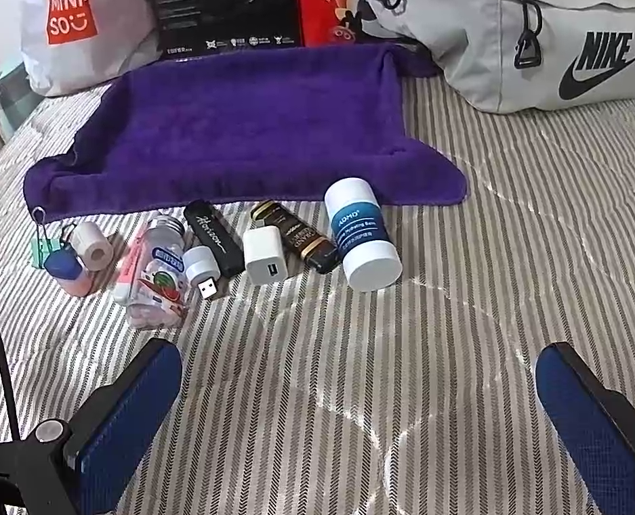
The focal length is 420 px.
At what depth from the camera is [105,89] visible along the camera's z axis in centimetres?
51.8

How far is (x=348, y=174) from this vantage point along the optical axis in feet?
0.987

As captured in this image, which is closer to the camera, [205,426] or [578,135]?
[205,426]

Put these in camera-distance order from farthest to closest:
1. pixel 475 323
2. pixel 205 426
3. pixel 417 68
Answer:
pixel 417 68 → pixel 475 323 → pixel 205 426

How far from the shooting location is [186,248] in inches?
12.31

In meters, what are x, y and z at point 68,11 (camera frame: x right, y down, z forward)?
(-0.337, -0.307, 0.401)

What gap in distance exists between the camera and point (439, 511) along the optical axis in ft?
0.599

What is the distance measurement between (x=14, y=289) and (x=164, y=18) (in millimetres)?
404

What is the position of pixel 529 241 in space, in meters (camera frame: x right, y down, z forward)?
(0.157, -0.010, 0.281)

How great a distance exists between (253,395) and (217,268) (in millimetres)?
91

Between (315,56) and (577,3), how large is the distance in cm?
29.1

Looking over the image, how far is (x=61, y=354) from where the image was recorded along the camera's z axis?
0.262m

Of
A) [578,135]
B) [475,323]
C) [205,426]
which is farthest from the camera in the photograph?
[578,135]

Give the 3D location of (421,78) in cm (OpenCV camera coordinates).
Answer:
(11.6, -20.4, 43.1)

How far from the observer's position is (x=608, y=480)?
61 mm

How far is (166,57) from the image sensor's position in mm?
534

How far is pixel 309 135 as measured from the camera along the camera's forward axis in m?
0.376

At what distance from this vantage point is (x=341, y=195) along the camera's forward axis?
28.3 cm

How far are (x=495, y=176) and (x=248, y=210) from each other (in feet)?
0.683

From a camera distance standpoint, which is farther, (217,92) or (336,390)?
(217,92)

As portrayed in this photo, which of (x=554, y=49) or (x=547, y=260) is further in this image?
(x=554, y=49)

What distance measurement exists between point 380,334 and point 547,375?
15.6cm

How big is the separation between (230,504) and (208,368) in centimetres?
8.6
